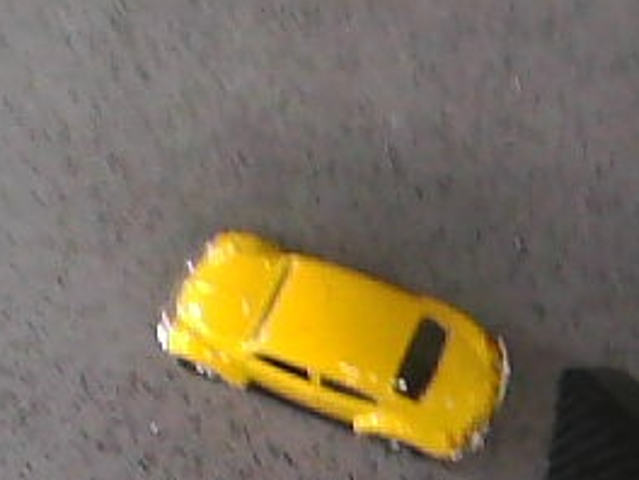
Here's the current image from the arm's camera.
Q: Tell me how long the yellow beetle seen at <393, 362> is, end to end.
A: It's 111 millimetres long.
Q: Edge to edge, how wide is the yellow beetle seen at <393, 362>?
A: Something like 46 millimetres.
Q: What distance is the yellow beetle seen at <393, 362> from the camera at?
A: I'd estimate 358 millimetres.
